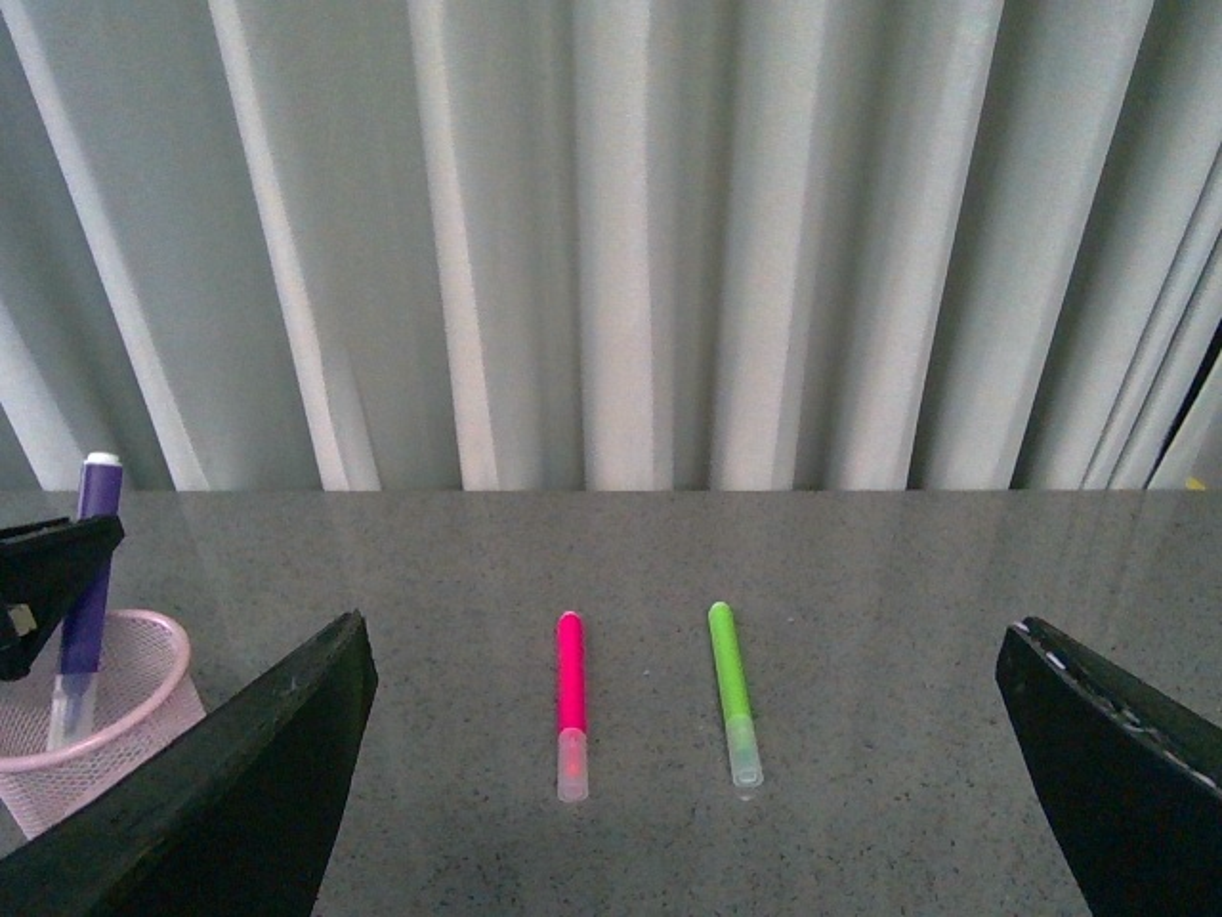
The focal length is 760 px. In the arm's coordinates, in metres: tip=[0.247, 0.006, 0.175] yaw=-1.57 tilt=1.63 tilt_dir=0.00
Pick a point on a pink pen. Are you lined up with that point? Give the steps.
Pink pen: pixel (569, 650)
Spot straight below the gripper: below the picture
Error right in the picture ≈ -0.041 m
Error up in the picture ≈ 0.287 m
Picture right, in the arm's axes = (cos(yaw), sin(yaw)) = (cos(-1.57), sin(-1.57)) = (0.001, -1.000)
Picture up, in the arm's axes = (-sin(yaw), cos(yaw)) = (1.000, 0.001)
Move = error right × picture right + error up × picture up = -0.041 × (0.001, -1.000) + 0.287 × (1.000, 0.001) = (0.287, 0.041) m
Target = tip + move = (0.247, 0.006) + (0.287, 0.041) = (0.534, 0.047) m
Length of the move = √(0.287² + 0.041²) = 0.290 m
Lined up (within 0.02 m)? 0.290 ≥ 0.02, so no
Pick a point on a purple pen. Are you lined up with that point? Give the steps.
Purple pen: pixel (73, 698)
Spot straight below the gripper: below the picture
Error right in the picture ≈ -0.255 m
Error up in the picture ≈ 0.176 m
Picture right, in the arm's axes = (cos(yaw), sin(yaw)) = (cos(-1.57), sin(-1.57)) = (0.001, -1.000)
Picture up, in the arm's axes = (-sin(yaw), cos(yaw)) = (1.000, 0.001)
Move = error right × picture right + error up × picture up = -0.255 × (0.001, -1.000) + 0.176 × (1.000, 0.001) = (0.176, 0.255) m
Target = tip + move = (0.247, 0.006) + (0.176, 0.255) = (0.423, 0.261) m
Length of the move = √(0.176² + 0.255²) = 0.310 m
Lined up (within 0.02 m)? 0.310 ≥ 0.02, so no
